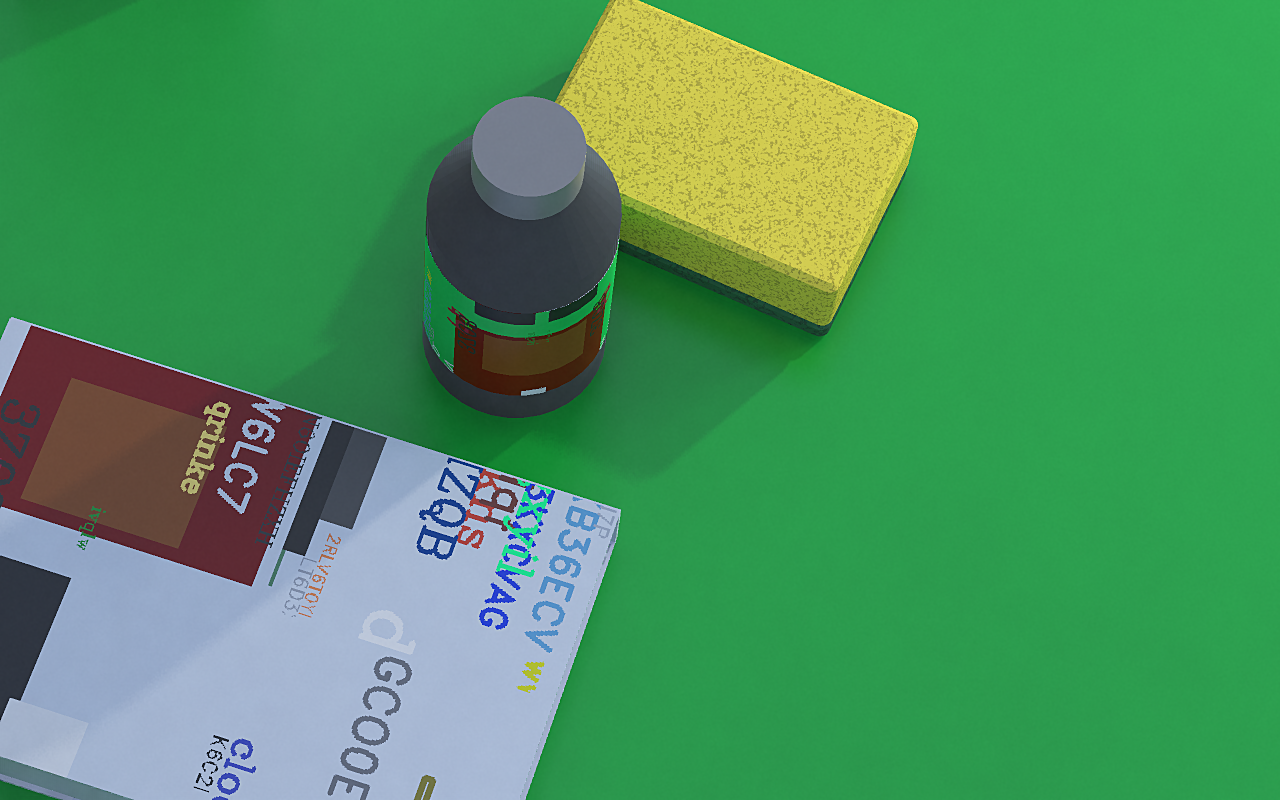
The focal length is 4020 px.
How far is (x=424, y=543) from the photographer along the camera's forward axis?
3.611 feet

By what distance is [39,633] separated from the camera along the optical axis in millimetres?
1082

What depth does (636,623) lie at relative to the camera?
1.116m

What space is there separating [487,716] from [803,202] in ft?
0.582

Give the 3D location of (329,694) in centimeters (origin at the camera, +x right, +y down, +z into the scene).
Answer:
(-8.4, 7.9, 108.0)

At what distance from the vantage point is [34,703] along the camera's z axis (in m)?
1.073

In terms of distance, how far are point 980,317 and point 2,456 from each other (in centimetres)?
28.3

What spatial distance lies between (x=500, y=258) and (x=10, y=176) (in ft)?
0.582

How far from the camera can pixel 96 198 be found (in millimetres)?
1163

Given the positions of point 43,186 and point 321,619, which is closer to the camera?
point 321,619

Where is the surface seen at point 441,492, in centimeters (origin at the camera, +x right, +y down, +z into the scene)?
(-5.5, 2.6, 110.7)

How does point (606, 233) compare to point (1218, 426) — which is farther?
point (1218, 426)

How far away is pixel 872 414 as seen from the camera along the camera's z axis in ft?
3.769

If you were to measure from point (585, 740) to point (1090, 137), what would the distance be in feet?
0.803

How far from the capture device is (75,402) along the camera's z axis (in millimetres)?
1112

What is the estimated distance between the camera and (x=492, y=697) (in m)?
1.082
